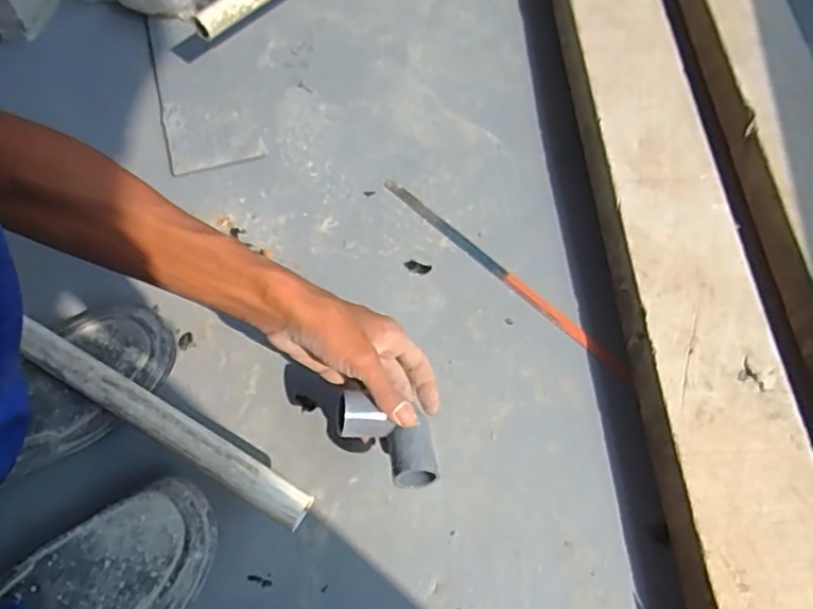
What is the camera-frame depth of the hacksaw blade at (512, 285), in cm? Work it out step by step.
Edge pixels: (388, 181), (627, 376)
True span parallel to the image plane ≈ 29.6 cm
Apparent span = √((627 - 388)² + (376 - 181)²) = 308 px
Focal length ≈ 600 px
Distance = focal length × true span / apparent span = 600 × 29.6 / 308 = 57.7 cm
